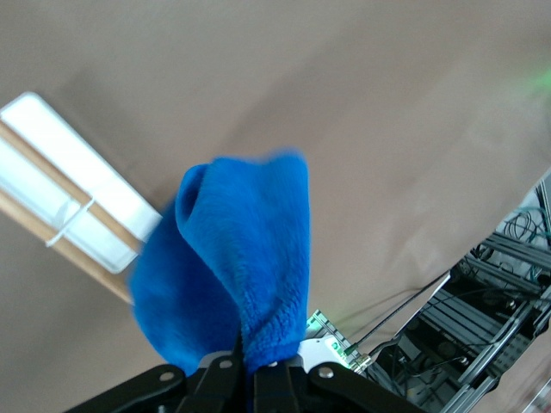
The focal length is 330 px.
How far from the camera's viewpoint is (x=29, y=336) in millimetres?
471

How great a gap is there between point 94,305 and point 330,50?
543mm

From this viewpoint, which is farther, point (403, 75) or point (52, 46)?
point (403, 75)

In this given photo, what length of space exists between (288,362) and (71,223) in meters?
0.313

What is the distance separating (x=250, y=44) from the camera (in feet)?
1.593

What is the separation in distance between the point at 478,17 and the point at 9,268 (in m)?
0.906

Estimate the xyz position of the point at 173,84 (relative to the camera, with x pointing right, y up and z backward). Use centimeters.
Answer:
(-14.4, 17.3, -45.6)

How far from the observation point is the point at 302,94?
543mm

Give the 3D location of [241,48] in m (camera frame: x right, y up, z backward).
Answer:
(-0.053, 0.235, -0.482)

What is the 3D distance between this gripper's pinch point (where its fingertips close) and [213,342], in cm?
2.8

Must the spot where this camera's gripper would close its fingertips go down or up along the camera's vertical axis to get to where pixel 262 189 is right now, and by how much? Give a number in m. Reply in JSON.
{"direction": "up", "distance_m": 0.073}

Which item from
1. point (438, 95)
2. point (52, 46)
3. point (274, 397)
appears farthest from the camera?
point (438, 95)

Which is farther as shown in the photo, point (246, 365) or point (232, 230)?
point (232, 230)

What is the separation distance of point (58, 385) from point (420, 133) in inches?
30.71

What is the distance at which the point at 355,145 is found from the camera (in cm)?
61.8

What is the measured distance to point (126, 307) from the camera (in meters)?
0.519

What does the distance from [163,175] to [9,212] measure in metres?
0.205

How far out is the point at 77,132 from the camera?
16.72 inches

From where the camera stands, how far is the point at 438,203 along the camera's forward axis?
76.9 cm

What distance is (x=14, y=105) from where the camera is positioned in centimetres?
39.0

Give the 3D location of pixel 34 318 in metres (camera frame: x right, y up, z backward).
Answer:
(-0.344, -0.153, -0.467)

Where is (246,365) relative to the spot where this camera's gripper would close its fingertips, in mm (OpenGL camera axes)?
(-1, 7, 46)

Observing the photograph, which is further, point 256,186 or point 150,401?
point 256,186

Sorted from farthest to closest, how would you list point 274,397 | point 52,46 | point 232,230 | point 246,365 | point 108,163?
point 108,163 → point 52,46 → point 232,230 → point 246,365 → point 274,397

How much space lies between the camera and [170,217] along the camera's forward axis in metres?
0.226

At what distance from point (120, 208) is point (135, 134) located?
0.349 feet

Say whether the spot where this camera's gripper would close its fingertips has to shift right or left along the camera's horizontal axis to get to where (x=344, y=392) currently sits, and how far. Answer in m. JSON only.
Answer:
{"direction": "right", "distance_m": 0.030}
